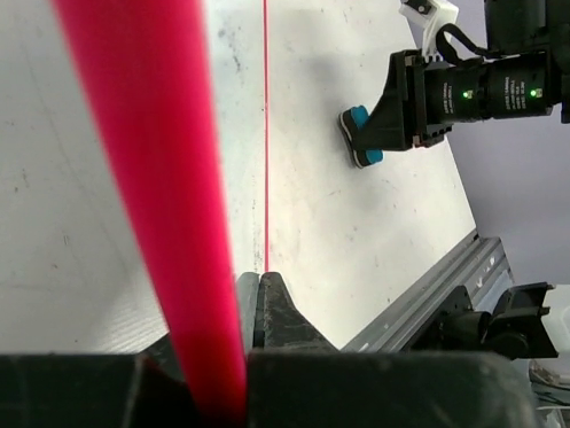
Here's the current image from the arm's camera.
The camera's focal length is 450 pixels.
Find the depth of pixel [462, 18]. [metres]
around 0.747 m
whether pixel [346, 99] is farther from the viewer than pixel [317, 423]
yes
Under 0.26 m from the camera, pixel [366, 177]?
no
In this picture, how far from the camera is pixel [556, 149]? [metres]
around 0.725 m
